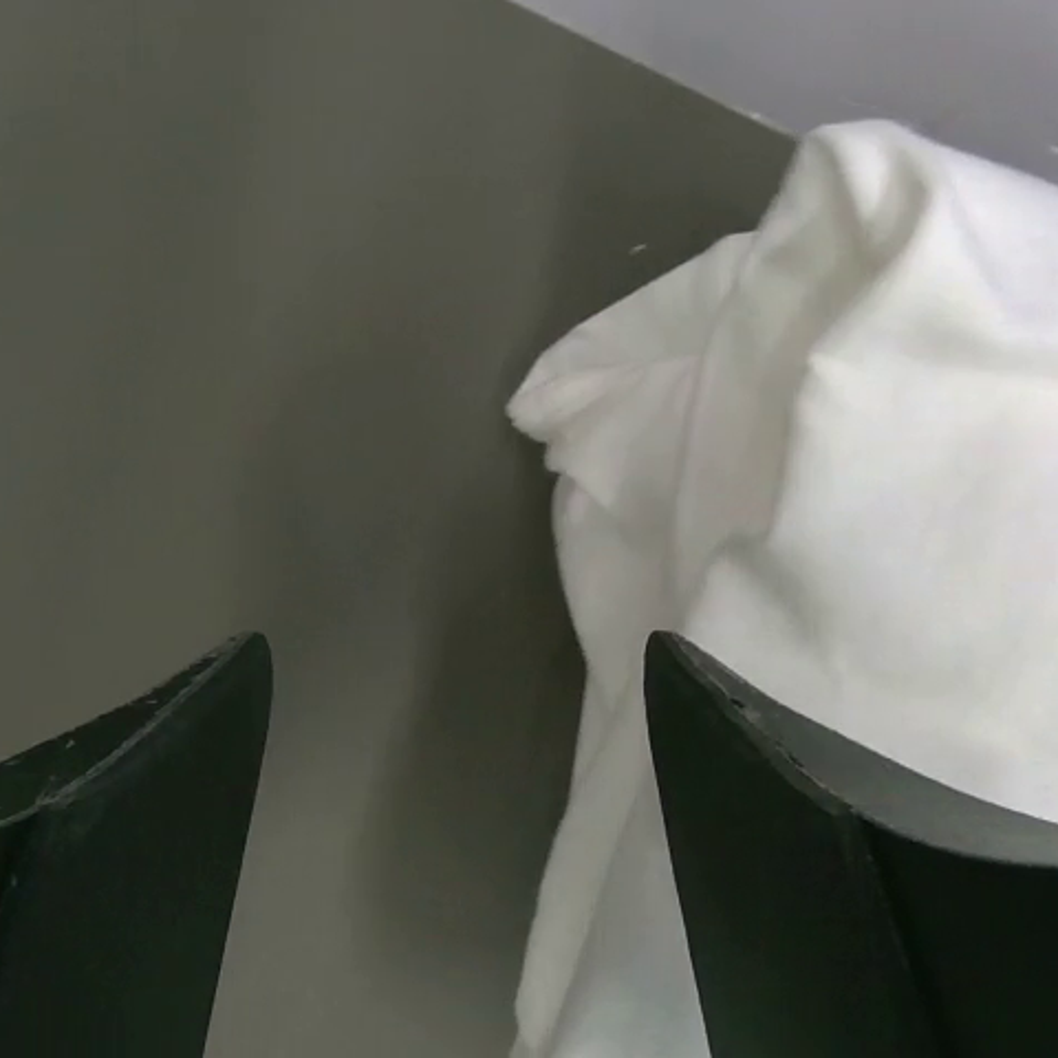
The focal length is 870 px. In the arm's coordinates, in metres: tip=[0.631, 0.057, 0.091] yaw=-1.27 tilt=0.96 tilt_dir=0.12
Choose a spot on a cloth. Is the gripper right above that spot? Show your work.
Cloth: at (959, 468)
Where the gripper would land: (394, 634)
Gap right in the image ≈ 0.088 m
Gap up in the image ≈ 0.034 m
Image right, in the arm's axes = (cos(yaw), sin(yaw)) = (cos(-1.27), sin(-1.27)) = (0.296, -0.955)
Image up, in the arm's axes = (-sin(yaw), cos(yaw)) = (0.955, 0.296)
Move = gap right × image right + gap up × image up = 0.088 × (0.296, -0.955) + 0.034 × (0.955, 0.296) = (0.059, -0.074) m
New position = tip + move = (0.631, 0.057) + (0.059, -0.074) = (0.690, -0.017) m
Distance to move = √(0.059² + (-0.074)²) = 0.095 m
Lined up (within 0.02 m)? 0.095 ≥ 0.02, so no
